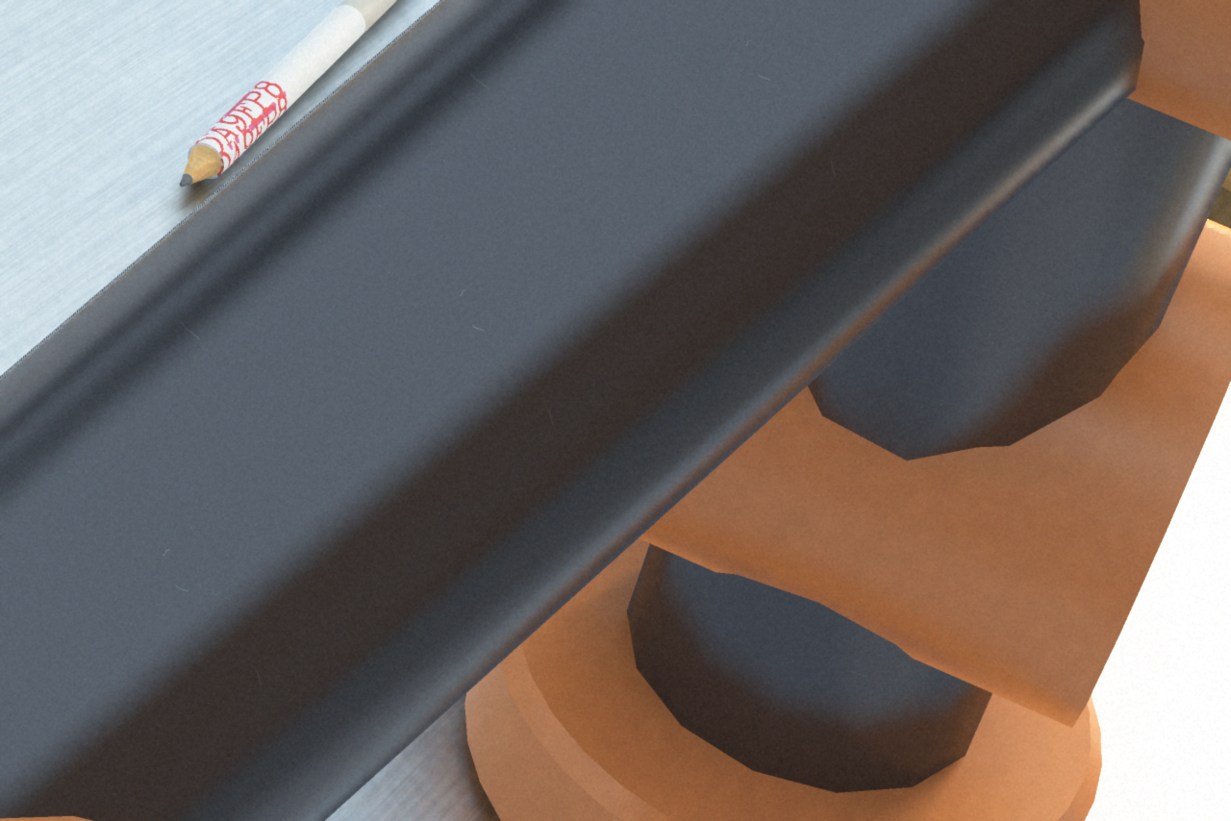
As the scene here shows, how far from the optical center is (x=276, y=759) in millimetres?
480

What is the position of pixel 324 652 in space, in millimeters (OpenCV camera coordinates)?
(-40, 33, 476)

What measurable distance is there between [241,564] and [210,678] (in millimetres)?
16

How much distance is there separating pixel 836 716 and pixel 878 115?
23.7 cm

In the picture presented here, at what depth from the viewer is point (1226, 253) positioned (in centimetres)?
66.9

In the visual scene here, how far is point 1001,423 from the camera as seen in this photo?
0.640 metres

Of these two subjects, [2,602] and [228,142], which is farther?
[228,142]

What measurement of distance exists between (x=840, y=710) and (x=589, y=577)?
0.203 metres

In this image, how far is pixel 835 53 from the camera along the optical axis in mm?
488

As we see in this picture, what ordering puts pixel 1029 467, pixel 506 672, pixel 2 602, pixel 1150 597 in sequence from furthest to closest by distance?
pixel 1150 597
pixel 506 672
pixel 1029 467
pixel 2 602

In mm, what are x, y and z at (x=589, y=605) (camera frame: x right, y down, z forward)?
(-6, 42, 743)

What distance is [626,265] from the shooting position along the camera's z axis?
482 millimetres

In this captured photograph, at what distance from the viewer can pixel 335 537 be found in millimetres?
473

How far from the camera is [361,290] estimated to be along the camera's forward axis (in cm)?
47.7

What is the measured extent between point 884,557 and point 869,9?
194mm

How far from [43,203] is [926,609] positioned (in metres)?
0.295

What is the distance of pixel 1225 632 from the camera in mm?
850

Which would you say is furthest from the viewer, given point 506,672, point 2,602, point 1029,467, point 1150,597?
point 1150,597

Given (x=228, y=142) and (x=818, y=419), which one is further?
(x=228, y=142)

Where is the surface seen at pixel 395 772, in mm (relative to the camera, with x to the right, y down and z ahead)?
(-47, 77, 740)

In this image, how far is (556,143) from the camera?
482mm

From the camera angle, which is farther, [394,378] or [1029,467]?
[1029,467]

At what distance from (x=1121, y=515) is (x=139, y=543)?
236 millimetres
